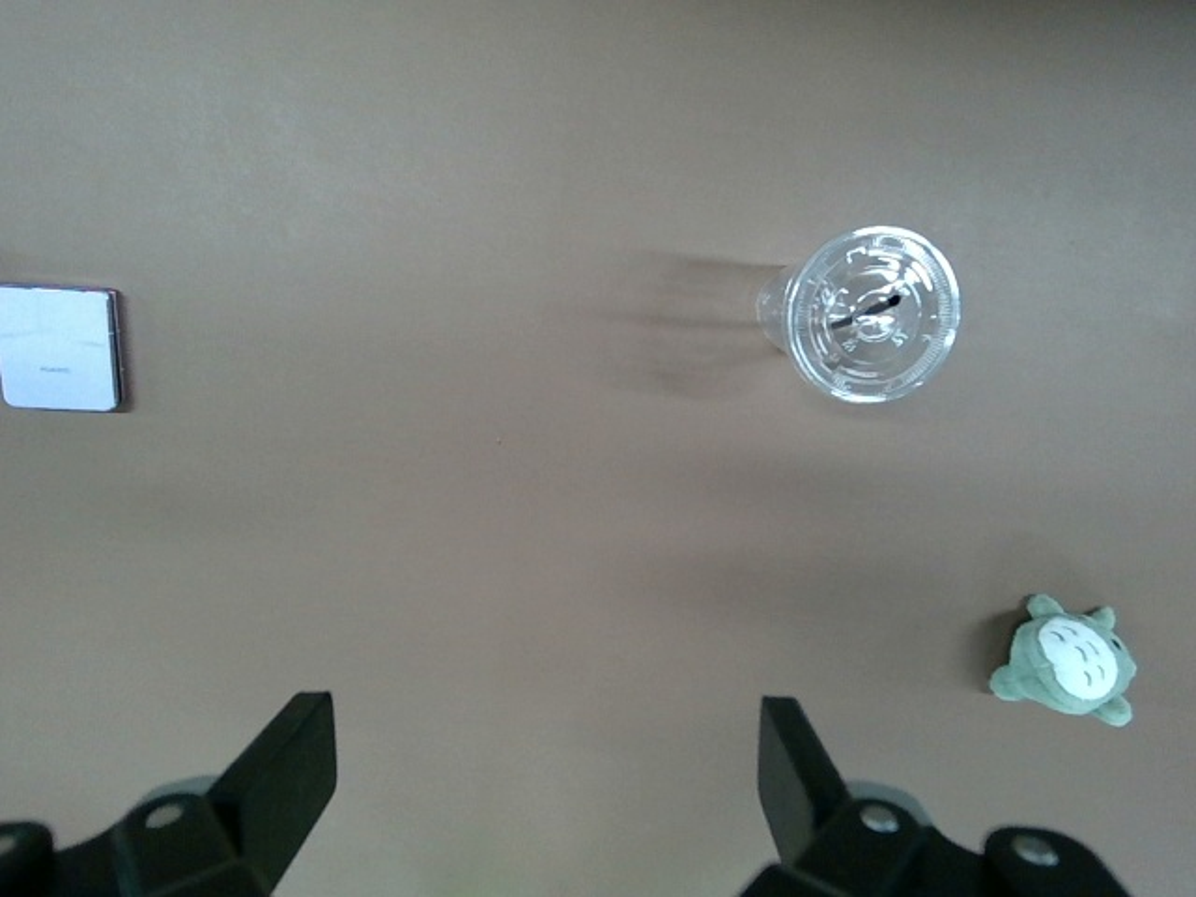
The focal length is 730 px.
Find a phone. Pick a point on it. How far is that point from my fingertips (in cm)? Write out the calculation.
Where the fingertips would meet: pixel (555, 714), depth ≈ 16.4 cm
Phone: pixel (60, 348), depth ≈ 50.0 cm
Ahead = object depth − fingertip depth = 50.0 − 16.4 = 33.6 cm
Right of the fingertips ≈ -36.7 cm
Down from the fingertips ≈ -13.2 cm
Distance = √(ahead² + right² + down²) = √(33.6² + (-36.7)² + (-13.2)²) = 51.5 cm
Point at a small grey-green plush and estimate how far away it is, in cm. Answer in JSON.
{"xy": [1066, 658], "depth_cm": 55.1}
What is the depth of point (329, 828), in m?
0.618
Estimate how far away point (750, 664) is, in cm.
60.4
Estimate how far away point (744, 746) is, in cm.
62.1
